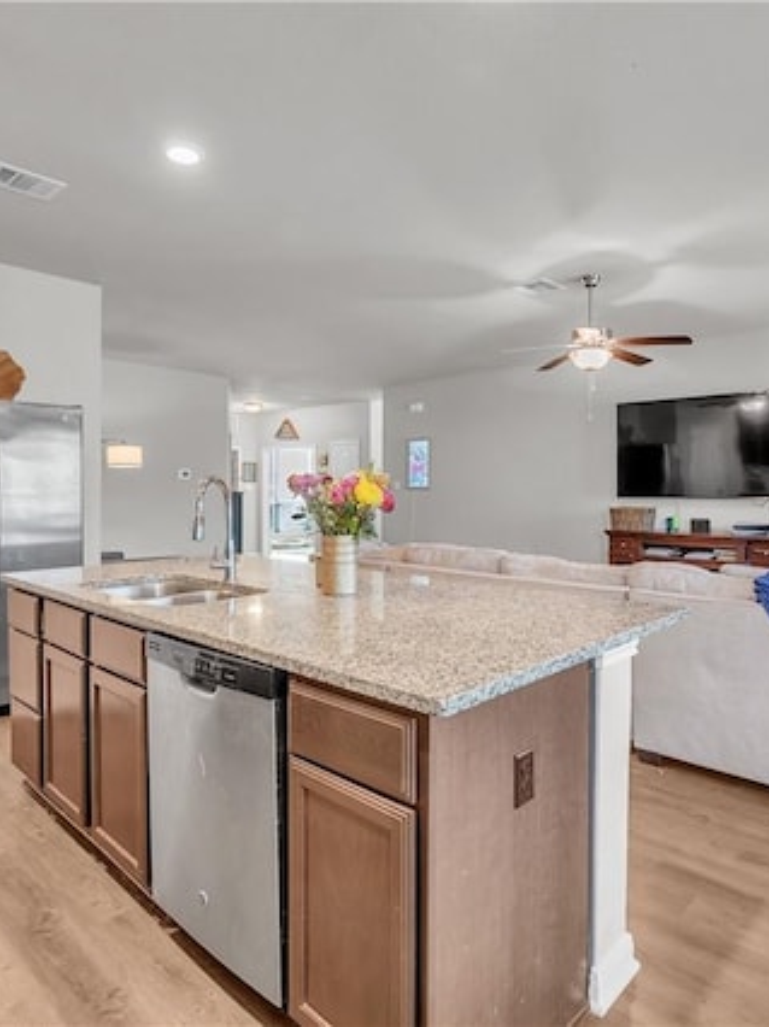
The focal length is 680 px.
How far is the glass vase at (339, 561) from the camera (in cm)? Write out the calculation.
Edges: (336, 535), (336, 596)
Physical size ≈ 20.4 cm
Size in pixels = 596 - 535 = 61 px
Distance from the camera = focal length * physical size / size in pixels = 680 * 20.4 / 61 = 227.4 cm
